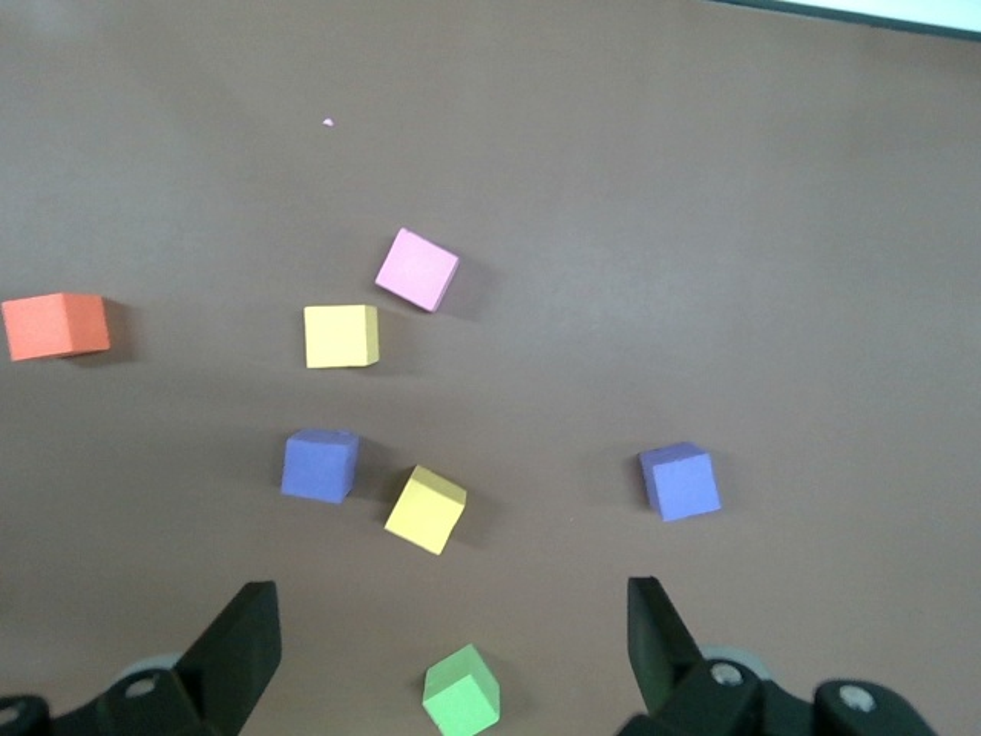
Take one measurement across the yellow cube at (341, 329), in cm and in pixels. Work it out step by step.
True span ≈ 6.0 cm
Edge pixels: (341, 305), (341, 367)
Apparent span = 367 - 305 = 62 px
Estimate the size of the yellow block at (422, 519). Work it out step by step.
True span ≈ 7.4 cm
Edge pixels: (411, 542), (444, 478)
Apparent span = √((444 - 411)² + (542 - 478)²) = 72 px
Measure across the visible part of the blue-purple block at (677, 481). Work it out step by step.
True span ≈ 6.5 cm
Edge pixels: (647, 489), (712, 473)
Apparent span = √((712 - 647)² + (489 - 473)²) = 67 px
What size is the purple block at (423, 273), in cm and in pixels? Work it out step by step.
True span ≈ 6.5 cm
Edge pixels: (388, 255), (447, 285)
Apparent span = √((447 - 388)² + (285 - 255)²) = 66 px
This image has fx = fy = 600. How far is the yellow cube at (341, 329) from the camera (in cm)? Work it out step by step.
Distance from the camera = focal length · true span / apparent span = 600 · 6.0 / 62 = 58.1 cm
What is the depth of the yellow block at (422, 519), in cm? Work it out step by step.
Distance from the camera = focal length · true span / apparent span = 600 · 7.4 / 72 = 61.7 cm
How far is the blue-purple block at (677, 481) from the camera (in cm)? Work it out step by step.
Distance from the camera = focal length · true span / apparent span = 600 · 6.5 / 67 = 58.2 cm
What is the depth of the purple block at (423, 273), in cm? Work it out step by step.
Distance from the camera = focal length · true span / apparent span = 600 · 6.5 / 66 = 59.1 cm
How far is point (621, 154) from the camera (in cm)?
62.7
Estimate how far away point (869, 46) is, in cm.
61.3
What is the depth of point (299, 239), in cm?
64.1
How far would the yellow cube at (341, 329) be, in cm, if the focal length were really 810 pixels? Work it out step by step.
Distance from the camera = focal length · true span / apparent span = 810 · 6.0 / 62 = 78.4 cm
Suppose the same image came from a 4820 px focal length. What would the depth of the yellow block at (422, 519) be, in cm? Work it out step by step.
Distance from the camera = focal length · true span / apparent span = 4820 · 7.4 / 72 = 495.4 cm
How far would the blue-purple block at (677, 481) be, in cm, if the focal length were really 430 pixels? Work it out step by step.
Distance from the camera = focal length · true span / apparent span = 430 · 6.5 / 67 = 41.7 cm
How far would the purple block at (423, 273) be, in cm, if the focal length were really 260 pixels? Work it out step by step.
Distance from the camera = focal length · true span / apparent span = 260 · 6.5 / 66 = 25.6 cm
